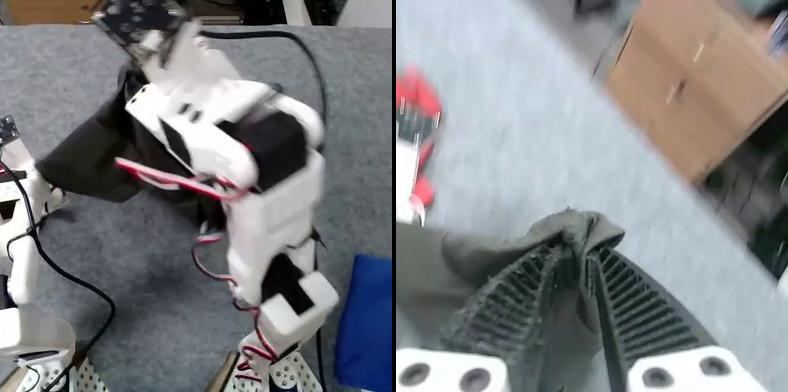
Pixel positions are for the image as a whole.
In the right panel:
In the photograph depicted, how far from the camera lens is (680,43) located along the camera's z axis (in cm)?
106.7

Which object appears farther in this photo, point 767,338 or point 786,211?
point 786,211

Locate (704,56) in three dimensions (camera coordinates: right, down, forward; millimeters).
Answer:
(315, -390, 1024)

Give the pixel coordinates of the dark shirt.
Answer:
(428, 252)

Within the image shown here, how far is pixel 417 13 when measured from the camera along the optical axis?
0.535m

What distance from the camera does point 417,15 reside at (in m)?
0.533

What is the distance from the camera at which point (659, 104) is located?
1.233 metres

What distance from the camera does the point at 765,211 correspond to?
1.386m

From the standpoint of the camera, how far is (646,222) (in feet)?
1.509

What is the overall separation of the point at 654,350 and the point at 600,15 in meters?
1.997

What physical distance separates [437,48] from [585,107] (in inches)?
8.52

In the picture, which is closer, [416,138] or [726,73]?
[416,138]

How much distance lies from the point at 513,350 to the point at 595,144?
427 mm

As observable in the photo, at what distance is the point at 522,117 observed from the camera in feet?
1.610

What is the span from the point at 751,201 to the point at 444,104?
1.222 m

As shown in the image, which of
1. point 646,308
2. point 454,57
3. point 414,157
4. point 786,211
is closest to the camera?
point 646,308

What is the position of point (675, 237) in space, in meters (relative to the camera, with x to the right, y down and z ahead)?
(0.103, 0.051, 0.460)

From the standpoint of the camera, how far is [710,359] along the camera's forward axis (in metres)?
0.078
